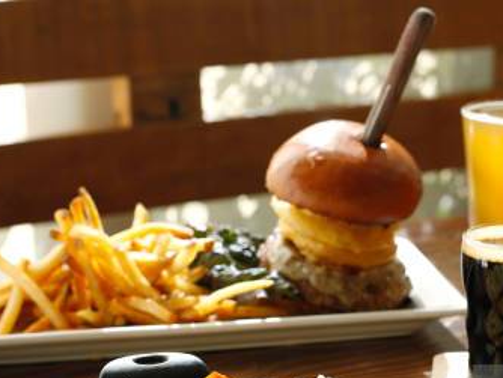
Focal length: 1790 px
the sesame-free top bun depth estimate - 44.8 in
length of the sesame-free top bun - 3.8 in
